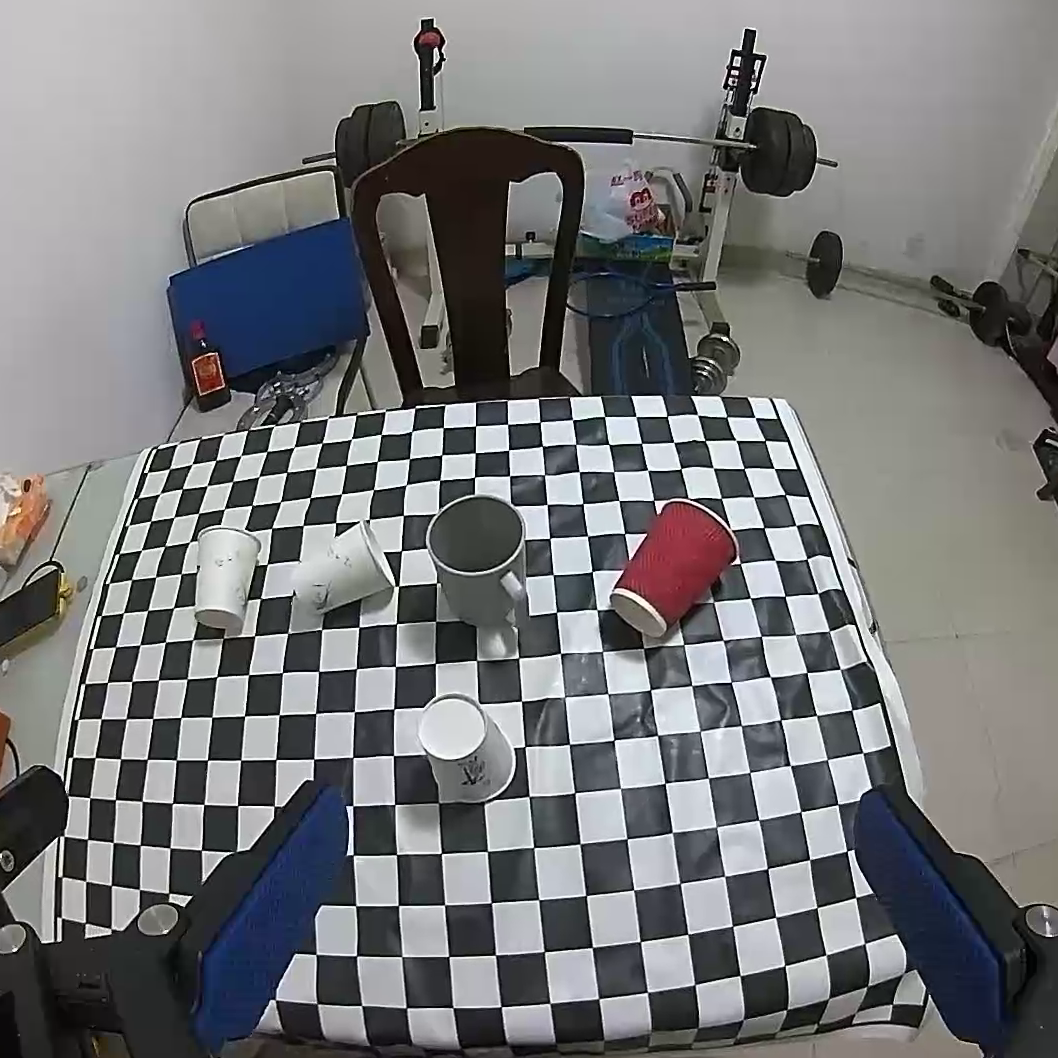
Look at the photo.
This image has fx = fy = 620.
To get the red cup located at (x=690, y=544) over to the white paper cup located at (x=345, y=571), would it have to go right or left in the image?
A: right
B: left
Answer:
B
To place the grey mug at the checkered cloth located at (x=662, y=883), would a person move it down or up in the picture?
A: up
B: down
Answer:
B
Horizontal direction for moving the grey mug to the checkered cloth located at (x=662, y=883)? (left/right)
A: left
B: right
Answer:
B
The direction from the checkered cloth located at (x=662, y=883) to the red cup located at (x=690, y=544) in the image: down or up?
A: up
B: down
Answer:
A
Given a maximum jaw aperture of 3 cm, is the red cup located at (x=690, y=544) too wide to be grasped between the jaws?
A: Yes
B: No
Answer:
A
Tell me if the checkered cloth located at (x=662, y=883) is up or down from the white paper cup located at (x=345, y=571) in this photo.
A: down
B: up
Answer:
A
